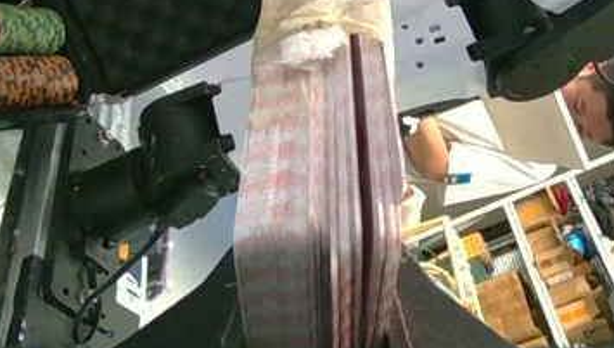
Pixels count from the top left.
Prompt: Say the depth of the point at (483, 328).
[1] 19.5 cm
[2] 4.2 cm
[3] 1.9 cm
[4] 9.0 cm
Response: [4] 9.0 cm

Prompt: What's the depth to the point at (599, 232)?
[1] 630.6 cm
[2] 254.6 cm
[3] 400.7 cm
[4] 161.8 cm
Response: [3] 400.7 cm

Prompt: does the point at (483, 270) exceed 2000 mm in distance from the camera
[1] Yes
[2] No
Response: [1] Yes

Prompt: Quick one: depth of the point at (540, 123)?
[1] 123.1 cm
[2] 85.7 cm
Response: [1] 123.1 cm

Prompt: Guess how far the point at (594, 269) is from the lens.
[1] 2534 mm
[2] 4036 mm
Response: [2] 4036 mm

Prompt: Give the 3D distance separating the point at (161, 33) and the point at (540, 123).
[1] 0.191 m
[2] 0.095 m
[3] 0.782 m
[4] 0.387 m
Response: [3] 0.782 m

